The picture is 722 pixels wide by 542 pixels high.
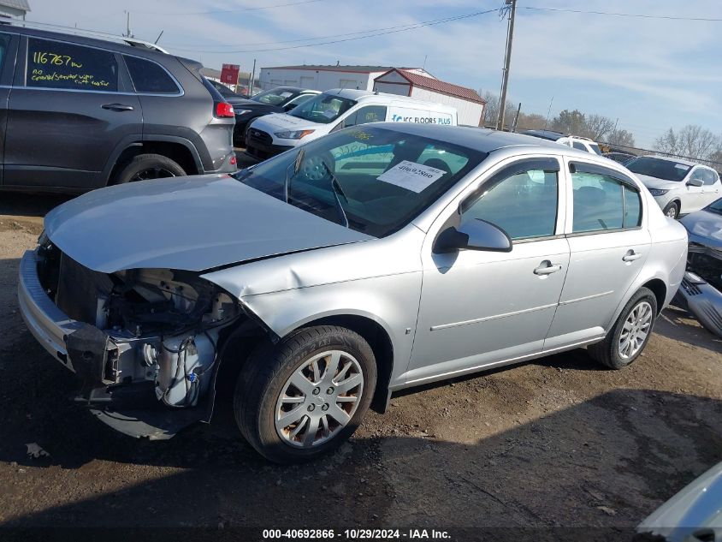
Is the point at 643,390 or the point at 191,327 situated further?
the point at 643,390

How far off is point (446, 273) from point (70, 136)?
14.7 ft

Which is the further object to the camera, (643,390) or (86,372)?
(643,390)

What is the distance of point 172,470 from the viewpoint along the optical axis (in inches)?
122

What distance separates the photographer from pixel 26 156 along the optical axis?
6052 mm

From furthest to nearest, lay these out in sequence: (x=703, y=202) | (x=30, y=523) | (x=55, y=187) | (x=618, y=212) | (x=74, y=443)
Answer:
1. (x=703, y=202)
2. (x=55, y=187)
3. (x=618, y=212)
4. (x=74, y=443)
5. (x=30, y=523)

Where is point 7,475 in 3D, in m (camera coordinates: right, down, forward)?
(-1.63, 0.94, 2.87)

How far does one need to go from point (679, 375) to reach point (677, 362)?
34 centimetres

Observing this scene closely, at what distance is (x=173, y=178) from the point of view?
4.37 meters

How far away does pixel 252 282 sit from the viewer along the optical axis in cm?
283

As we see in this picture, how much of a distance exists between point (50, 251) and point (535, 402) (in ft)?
11.0

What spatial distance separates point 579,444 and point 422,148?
217cm

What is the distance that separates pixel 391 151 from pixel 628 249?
1967 millimetres

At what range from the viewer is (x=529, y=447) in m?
3.87

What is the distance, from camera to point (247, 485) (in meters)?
3.05

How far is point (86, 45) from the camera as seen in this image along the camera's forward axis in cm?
625

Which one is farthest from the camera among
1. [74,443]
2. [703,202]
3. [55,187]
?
[703,202]

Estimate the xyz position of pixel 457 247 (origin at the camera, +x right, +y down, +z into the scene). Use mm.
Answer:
(527, -131, 3403)

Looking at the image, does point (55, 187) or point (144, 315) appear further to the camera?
point (55, 187)

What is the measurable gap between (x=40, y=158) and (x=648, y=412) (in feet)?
19.4

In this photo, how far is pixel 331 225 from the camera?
3.43 m

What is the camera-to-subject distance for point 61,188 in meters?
6.33

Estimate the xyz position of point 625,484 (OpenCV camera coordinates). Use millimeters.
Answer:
(1555, 1251, 3650)
